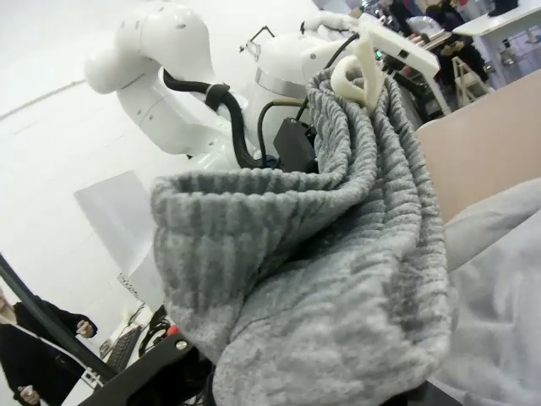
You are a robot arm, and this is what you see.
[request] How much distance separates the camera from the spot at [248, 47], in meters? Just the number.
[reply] 2.341
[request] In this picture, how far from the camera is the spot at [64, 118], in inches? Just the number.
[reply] 93.0
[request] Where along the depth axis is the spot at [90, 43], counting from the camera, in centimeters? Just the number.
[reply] 275.6
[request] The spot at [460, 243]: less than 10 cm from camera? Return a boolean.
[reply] false
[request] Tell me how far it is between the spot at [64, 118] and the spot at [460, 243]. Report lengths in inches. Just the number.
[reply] 123.0
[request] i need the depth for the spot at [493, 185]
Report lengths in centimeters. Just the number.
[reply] 34.0
